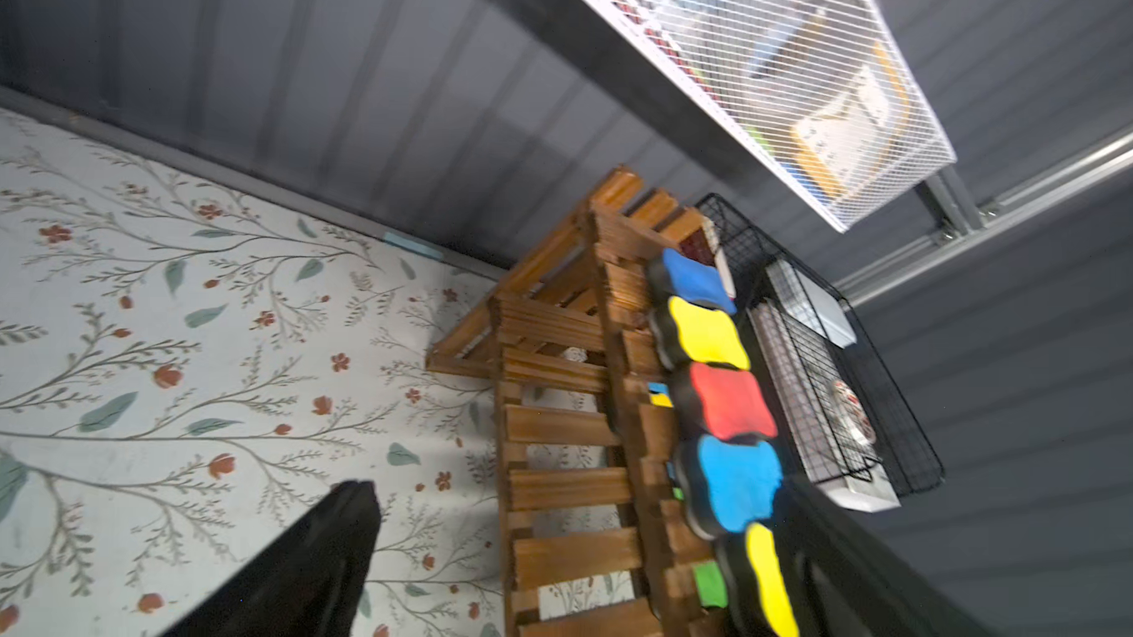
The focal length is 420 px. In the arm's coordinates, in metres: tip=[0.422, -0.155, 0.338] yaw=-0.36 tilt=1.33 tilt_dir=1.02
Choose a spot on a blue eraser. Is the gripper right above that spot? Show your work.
Blue eraser: at (736, 484)
Spot straight below the gripper: below the image
Offset right in the image ≈ 0.124 m
Offset up in the image ≈ 0.039 m
Image right, in the arm's axes = (cos(yaw), sin(yaw)) = (cos(-0.36), sin(-0.36)) = (0.936, -0.352)
Image up, in the arm's axes = (-sin(yaw), cos(yaw)) = (0.352, 0.936)
Move = offset right × image right + offset up × image up = 0.124 × (0.936, -0.352) + 0.039 × (0.352, 0.936) = (0.130, -0.007) m
Target = tip + move = (0.422, -0.155) + (0.130, -0.007) = (0.552, -0.162) m
Length of the move = √(0.130² + (-0.007)²) = 0.130 m
Lined up (within 0.02 m)? 0.130 ≥ 0.02, so no
